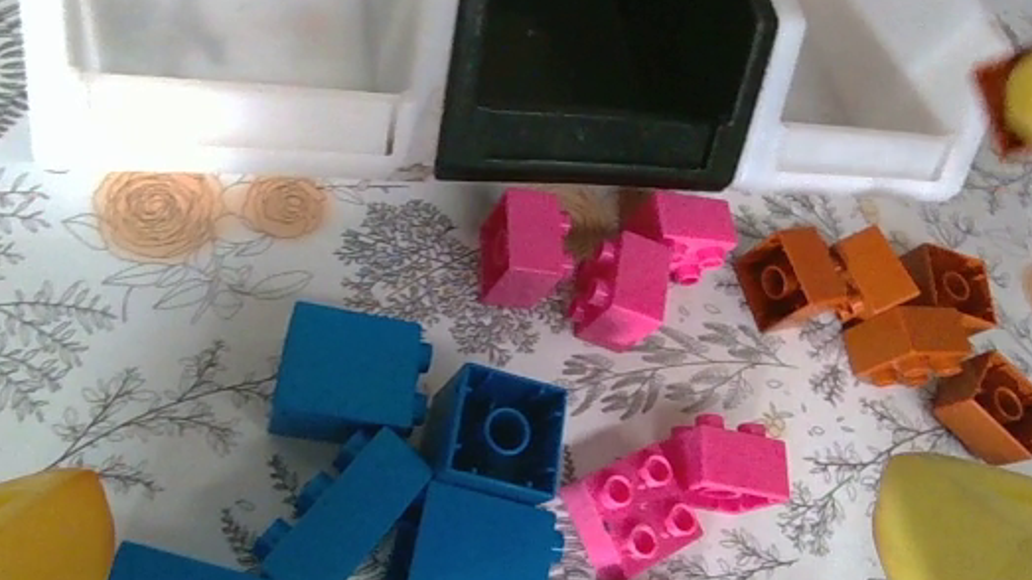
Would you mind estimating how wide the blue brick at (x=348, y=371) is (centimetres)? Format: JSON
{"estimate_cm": 3.8}

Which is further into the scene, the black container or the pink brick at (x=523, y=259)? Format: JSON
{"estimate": "black container"}

